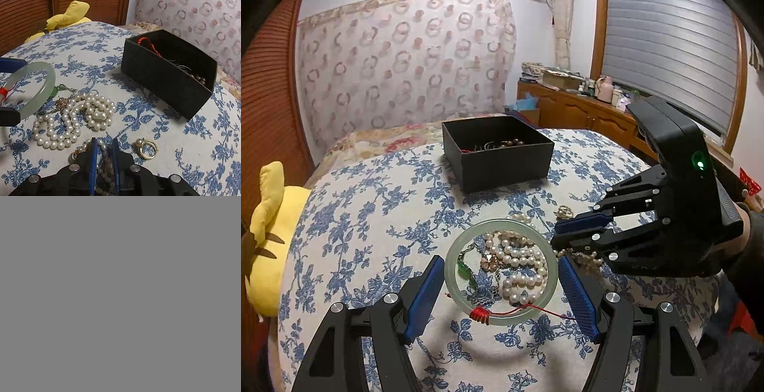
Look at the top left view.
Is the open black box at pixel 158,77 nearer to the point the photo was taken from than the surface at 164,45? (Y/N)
Y

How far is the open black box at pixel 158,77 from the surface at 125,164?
They're about 12.0 centimeters apart.

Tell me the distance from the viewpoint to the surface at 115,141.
About 10.7 centimeters.

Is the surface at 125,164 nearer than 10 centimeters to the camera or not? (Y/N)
Y

